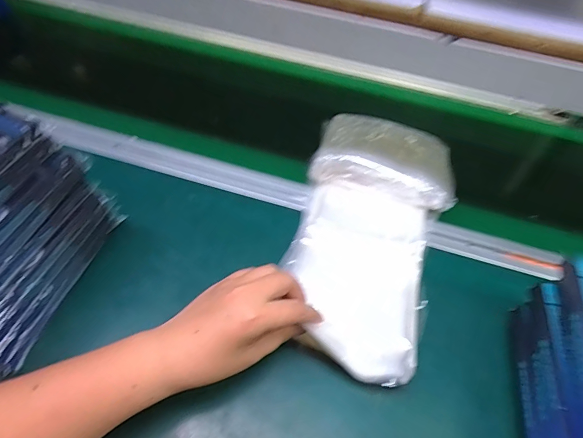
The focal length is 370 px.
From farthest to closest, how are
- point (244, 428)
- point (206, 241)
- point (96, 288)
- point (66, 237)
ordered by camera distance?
point (206, 241), point (96, 288), point (66, 237), point (244, 428)

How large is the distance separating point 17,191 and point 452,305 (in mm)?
415

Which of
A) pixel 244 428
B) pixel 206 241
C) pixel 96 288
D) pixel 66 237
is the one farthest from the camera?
pixel 206 241

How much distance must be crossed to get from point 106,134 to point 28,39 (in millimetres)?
379

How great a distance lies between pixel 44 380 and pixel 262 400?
168mm

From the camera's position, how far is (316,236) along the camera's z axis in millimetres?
418

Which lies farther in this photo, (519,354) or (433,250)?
(433,250)

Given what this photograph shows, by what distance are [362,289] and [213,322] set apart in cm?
16.5

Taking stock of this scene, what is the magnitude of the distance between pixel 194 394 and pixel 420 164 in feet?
1.185

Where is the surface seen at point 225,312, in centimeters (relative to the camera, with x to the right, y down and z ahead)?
(-5.0, 7.1, 28.2)

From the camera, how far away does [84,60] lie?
84.0 cm

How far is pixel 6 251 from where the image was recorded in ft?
0.950

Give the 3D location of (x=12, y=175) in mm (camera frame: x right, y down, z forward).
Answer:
(-215, -33, 287)

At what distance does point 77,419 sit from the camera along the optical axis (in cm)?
25.3

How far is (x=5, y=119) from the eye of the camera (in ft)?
0.993

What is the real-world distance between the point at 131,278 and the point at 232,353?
17.8cm

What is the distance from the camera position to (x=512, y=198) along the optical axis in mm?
785

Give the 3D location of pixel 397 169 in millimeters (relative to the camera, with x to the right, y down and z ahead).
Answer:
(128, -60, 448)

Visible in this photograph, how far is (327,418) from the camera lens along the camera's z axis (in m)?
0.322

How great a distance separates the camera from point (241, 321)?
0.904 ft

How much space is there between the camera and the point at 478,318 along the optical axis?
385 mm

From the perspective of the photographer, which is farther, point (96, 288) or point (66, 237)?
point (96, 288)

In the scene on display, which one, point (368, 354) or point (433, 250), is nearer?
point (368, 354)
